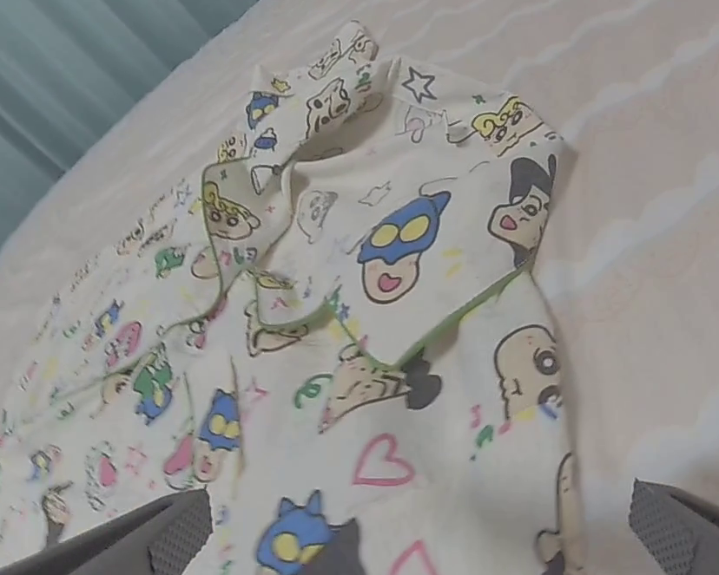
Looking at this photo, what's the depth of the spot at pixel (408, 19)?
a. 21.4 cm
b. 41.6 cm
b. 41.6 cm

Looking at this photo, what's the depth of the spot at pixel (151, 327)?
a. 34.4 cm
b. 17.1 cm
a. 34.4 cm

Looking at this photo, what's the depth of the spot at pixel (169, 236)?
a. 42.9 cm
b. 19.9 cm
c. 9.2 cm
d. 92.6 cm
a. 42.9 cm

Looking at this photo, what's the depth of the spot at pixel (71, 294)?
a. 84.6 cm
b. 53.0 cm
b. 53.0 cm

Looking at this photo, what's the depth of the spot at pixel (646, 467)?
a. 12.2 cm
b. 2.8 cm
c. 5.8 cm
a. 12.2 cm

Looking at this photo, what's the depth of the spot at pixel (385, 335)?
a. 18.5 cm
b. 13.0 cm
a. 18.5 cm

